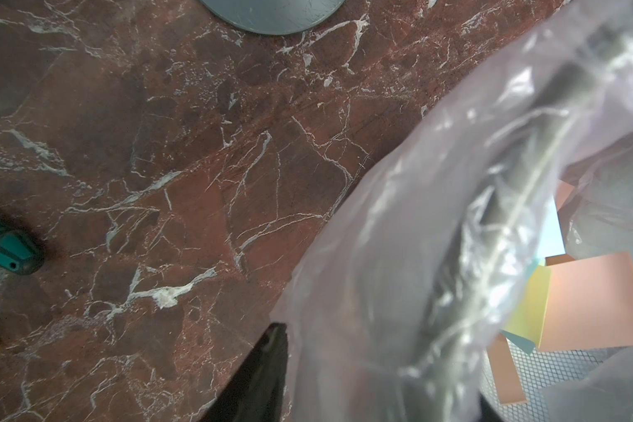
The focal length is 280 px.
sideways offset the teal-handled screwdriver at (20, 258) vs gripper
Answer in cm. 30 cm left
Distance from the jaw tips to the teal-handled screwdriver at (20, 258) along the approach axis in cm? about 13 cm
